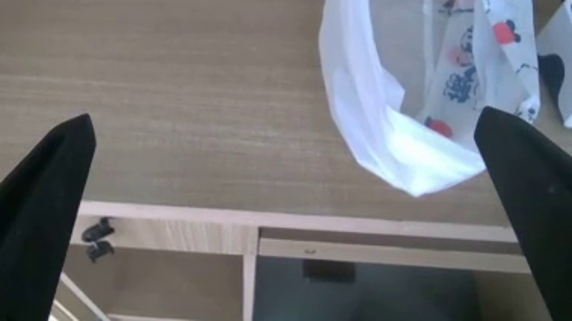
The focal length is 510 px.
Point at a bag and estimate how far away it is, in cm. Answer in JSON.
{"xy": [426, 41], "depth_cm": 53.3}
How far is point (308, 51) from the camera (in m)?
0.528
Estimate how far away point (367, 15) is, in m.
0.392
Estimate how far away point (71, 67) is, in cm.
51.4
